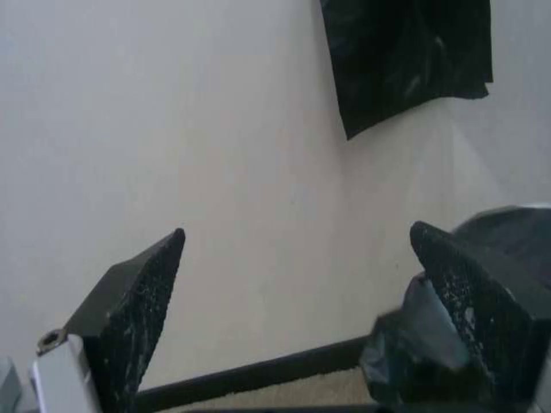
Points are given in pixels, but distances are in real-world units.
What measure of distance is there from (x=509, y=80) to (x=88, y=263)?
887 millimetres

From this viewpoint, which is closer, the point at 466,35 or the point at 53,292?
the point at 466,35

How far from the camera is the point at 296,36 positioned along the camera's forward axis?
0.48 m

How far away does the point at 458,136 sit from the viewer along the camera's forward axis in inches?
20.89

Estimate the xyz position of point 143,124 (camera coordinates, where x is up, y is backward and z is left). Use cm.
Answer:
(12.0, -52.5, 24.7)

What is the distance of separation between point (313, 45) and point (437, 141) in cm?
27.6

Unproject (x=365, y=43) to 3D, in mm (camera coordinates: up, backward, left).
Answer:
(208, -464, -151)

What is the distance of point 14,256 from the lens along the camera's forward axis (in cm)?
62.2

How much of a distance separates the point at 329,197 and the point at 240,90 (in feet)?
0.75

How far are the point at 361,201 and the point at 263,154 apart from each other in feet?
0.69

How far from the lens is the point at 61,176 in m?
0.56

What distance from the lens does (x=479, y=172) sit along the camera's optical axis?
0.55 m

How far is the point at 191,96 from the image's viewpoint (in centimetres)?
50.9

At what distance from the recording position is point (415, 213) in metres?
0.57

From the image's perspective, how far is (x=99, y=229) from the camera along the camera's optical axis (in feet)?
1.96

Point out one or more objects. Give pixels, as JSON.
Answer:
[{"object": "bag", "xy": [413, 344]}]
